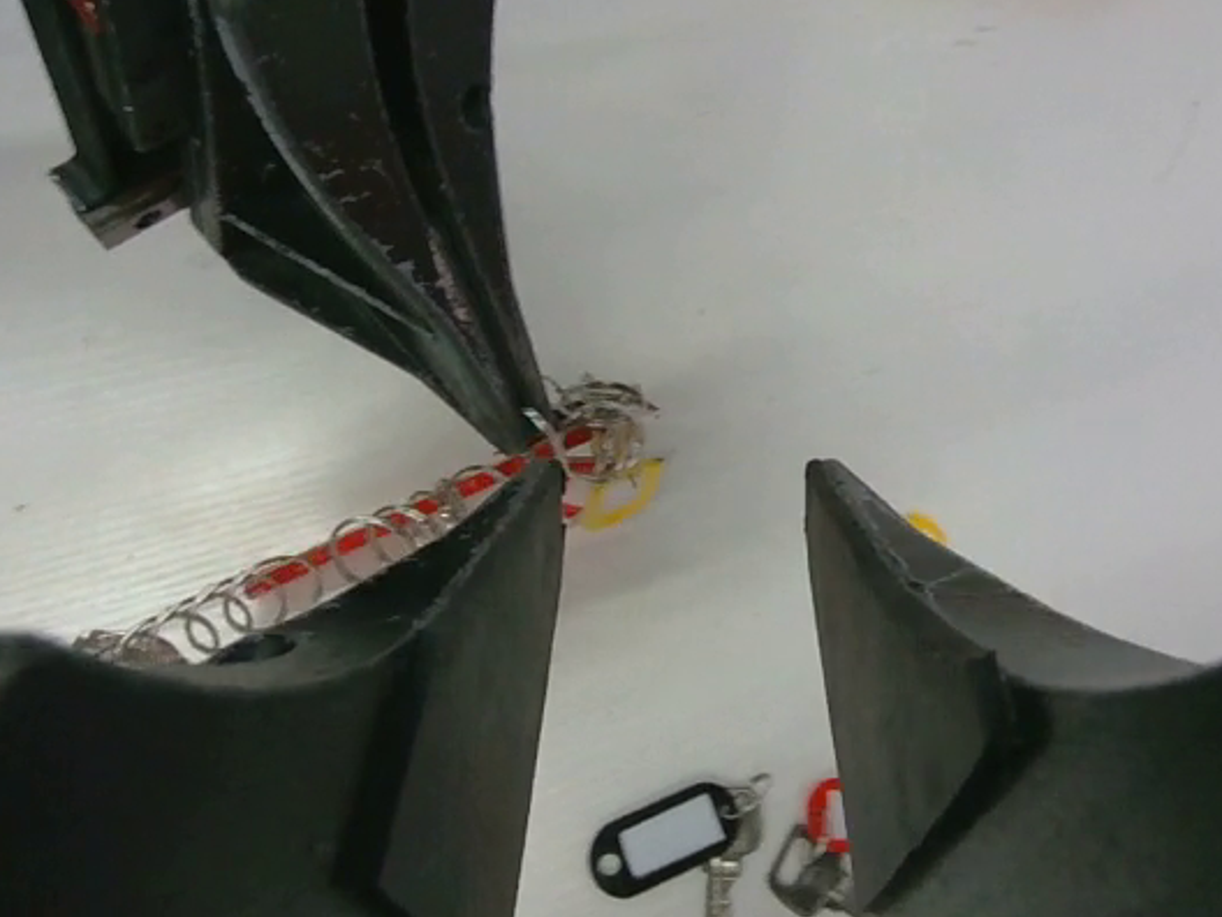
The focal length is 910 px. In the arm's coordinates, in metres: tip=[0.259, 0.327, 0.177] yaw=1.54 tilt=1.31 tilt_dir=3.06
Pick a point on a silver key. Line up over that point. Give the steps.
Silver key: pixel (725, 869)
Where the gripper would land: (588, 622)
Error right in the image ≈ 0.046 m
Error up in the image ≈ -0.074 m
Image right, in the arm's axes = (cos(yaw), sin(yaw)) = (cos(1.54), sin(1.54)) = (0.031, 1.000)
Image up, in the arm's axes = (-sin(yaw), cos(yaw)) = (-1.000, 0.031)
Move = error right × image right + error up × image up = 0.046 × (0.031, 1.000) + (-0.074) × (-1.000, 0.031) = (0.075, 0.044) m
Target = tip + move = (0.259, 0.327) + (0.075, 0.044) = (0.334, 0.371) m
Distance to move = √(0.075² + 0.044²) = 0.087 m
Already lined up (within 0.02 m)? 0.087 ≥ 0.02, so no
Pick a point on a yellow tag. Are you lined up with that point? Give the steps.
Yellow tag: pixel (595, 519)
Where the gripper would land: (588, 622)
Error right in the image ≈ 0.001 m
Error up in the image ≈ 0.034 m
Image right, in the arm's axes = (cos(yaw), sin(yaw)) = (cos(1.54), sin(1.54)) = (0.031, 1.000)
Image up, in the arm's axes = (-sin(yaw), cos(yaw)) = (-1.000, 0.031)
Move = error right × image right + error up × image up = 0.001 × (0.031, 1.000) + 0.034 × (-1.000, 0.031) = (-0.034, 0.002) m
Target = tip + move = (0.259, 0.327) + (-0.034, 0.002) = (0.225, 0.329) m
Distance to move = √((-0.034)² + 0.002²) = 0.034 m
Lined up (within 0.02 m)? 0.034 ≥ 0.02, so no
